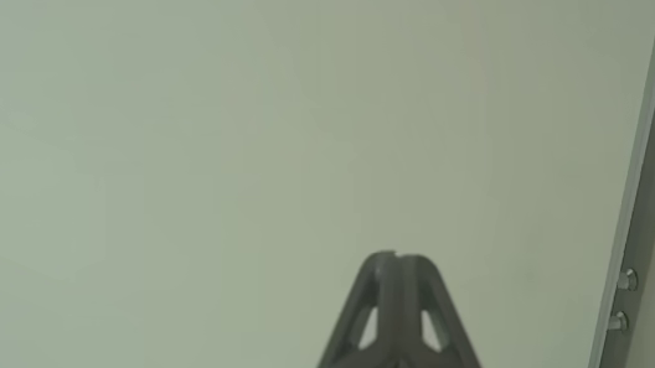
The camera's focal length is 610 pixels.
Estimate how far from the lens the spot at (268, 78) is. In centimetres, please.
approx. 81.9 cm
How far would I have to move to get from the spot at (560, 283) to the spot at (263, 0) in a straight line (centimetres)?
approx. 61.6 cm
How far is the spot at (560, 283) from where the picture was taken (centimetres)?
approx. 94.0 cm
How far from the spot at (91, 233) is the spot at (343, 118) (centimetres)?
approx. 40.6 cm
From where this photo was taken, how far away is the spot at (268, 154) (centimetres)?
approx. 86.1 cm
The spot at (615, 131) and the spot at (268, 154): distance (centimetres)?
approx. 49.3 cm
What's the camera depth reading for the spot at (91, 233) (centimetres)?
approx. 91.1 cm
